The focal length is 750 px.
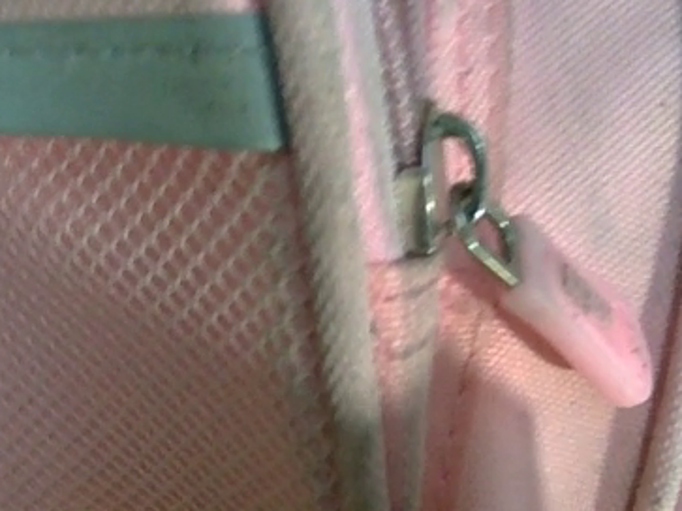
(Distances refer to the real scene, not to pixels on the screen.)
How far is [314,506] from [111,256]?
0.111ft

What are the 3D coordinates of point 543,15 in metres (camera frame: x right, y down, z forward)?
(0.024, -0.028, 0.091)

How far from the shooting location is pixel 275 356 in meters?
0.074

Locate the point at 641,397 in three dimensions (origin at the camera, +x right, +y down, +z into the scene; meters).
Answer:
(0.037, 0.017, 0.089)

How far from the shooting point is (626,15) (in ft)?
0.307

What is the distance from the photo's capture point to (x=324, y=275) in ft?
0.233

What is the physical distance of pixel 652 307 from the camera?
9.5 centimetres

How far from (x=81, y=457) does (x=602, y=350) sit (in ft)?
0.208

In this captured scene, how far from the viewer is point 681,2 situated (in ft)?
0.311

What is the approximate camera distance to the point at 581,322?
8.4 cm

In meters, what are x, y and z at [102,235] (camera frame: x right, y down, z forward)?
(-0.025, -0.002, 0.078)

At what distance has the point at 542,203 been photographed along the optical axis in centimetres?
8.9

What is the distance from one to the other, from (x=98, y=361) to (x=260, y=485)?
2.3cm

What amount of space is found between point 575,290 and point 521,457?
2.2 cm

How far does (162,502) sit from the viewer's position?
0.086 metres

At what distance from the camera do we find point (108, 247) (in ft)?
0.254

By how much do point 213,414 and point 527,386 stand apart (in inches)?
1.49
